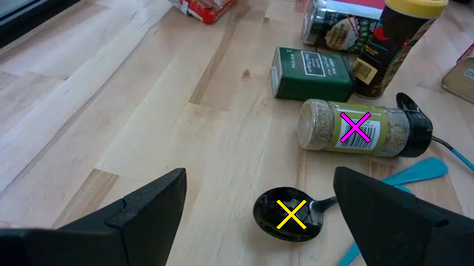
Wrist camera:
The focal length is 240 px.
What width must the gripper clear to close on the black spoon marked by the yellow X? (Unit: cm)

3.7 centimeters

